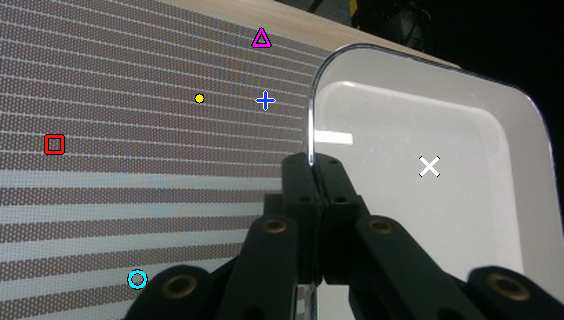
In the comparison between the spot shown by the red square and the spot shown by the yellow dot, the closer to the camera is the spot shown by the red square.
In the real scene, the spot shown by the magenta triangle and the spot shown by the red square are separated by 205mm, point to point.
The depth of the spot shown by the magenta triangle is 305mm.
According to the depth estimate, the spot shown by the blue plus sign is 294mm from the camera.
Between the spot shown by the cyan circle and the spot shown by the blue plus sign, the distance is 188mm.
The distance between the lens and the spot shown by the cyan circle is 213mm.
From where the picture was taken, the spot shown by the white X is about 193mm away.
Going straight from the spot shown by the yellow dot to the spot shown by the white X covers 190mm.
